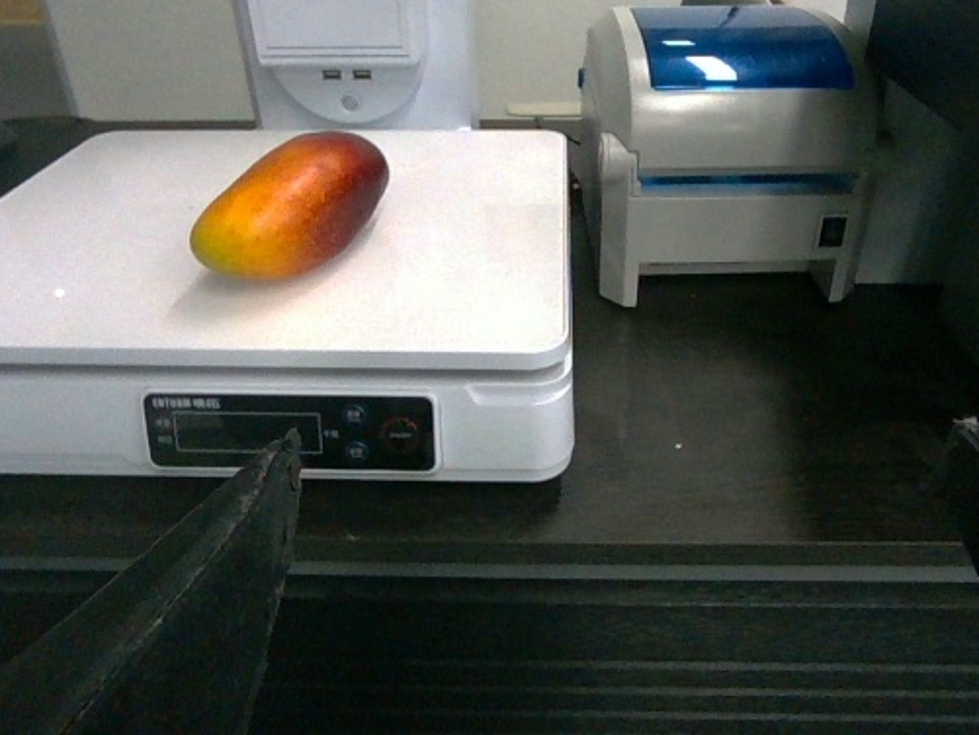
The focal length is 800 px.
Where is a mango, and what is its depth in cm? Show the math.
Position in the image: (294, 212)
Opposite edges: (253, 164), (333, 255)
Apparent size = sqrt((333 - 253)^2 + (255 - 164)^2) = 121 px
Physical size ≈ 5.8 cm
Distance from the camera = focal length * physical size / apparent size = 800 * 5.8 / 121 = 38.3 cm
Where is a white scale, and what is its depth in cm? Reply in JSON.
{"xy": [116, 372], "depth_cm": 35.5}
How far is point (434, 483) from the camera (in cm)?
39.6
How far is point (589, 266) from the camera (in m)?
0.589
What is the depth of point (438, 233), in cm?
44.5
